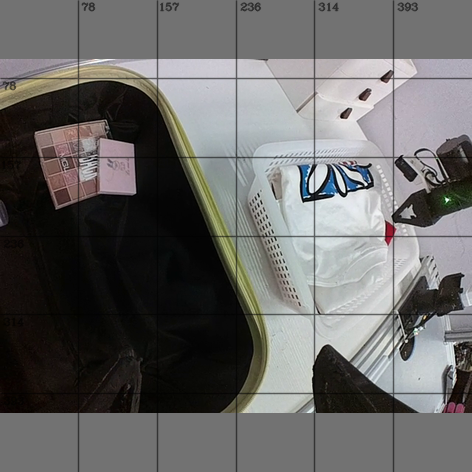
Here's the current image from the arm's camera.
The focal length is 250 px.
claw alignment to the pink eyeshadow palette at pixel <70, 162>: Left: 19 cm / up: 5 cm
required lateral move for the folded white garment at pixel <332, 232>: Right
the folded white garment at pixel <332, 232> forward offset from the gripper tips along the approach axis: 28 cm
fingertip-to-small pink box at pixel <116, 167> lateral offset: Left: 14 cm
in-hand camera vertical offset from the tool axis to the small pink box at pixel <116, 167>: Up: 4 cm
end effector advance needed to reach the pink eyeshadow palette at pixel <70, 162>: 21 cm
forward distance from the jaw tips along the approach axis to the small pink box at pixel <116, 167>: 24 cm
